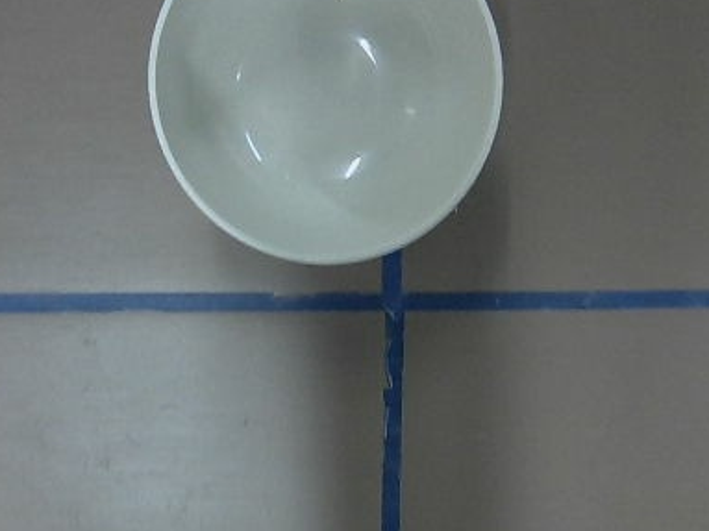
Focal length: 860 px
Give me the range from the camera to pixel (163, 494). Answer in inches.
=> Approx. 17.9 inches
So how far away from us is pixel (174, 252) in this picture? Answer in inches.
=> Approx. 17.3 inches
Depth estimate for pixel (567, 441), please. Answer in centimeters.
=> Approx. 47.0 centimeters
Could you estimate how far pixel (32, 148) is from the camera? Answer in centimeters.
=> Approx. 42.6 centimeters
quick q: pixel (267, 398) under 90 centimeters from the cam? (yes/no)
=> Yes
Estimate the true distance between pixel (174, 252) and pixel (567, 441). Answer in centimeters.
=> Approx. 23.5 centimeters
